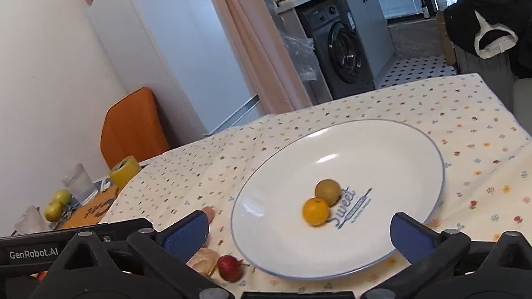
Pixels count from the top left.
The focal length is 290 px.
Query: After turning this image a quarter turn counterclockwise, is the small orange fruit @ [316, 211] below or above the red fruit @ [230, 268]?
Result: above
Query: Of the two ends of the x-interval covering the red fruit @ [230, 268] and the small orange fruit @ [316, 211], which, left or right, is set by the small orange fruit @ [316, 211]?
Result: right
